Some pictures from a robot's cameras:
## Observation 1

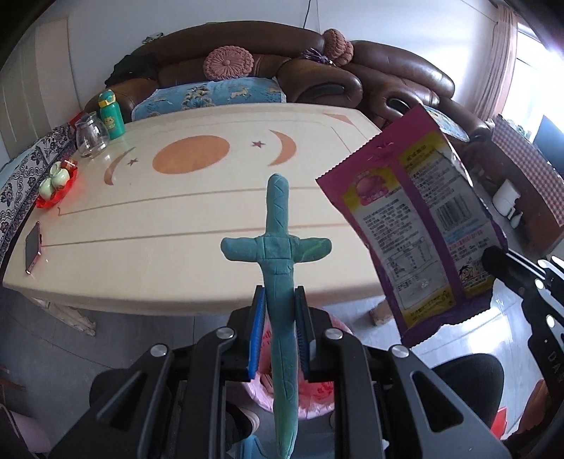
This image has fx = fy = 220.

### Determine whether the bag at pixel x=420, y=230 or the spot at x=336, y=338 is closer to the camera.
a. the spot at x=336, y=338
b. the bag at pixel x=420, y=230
a.

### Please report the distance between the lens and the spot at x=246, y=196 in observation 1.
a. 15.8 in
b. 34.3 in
a.

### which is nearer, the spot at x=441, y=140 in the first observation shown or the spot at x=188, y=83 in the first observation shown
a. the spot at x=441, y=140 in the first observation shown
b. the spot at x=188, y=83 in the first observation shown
a.

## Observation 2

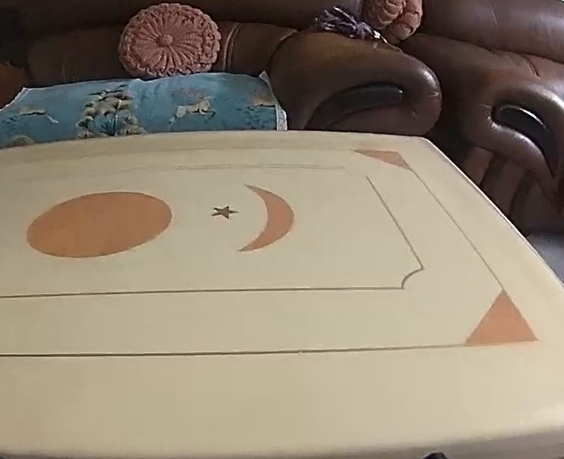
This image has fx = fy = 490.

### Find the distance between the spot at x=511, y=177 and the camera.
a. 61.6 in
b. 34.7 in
a.

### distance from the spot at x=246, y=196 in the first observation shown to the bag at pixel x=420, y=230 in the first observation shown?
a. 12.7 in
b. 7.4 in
a.

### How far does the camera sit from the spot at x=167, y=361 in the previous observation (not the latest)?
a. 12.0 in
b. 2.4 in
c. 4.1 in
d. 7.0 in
b.

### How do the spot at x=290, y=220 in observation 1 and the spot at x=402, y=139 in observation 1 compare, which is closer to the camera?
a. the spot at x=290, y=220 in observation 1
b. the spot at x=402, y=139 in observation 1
b.

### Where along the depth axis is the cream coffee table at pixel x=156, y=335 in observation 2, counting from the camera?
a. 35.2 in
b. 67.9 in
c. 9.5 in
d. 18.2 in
d.

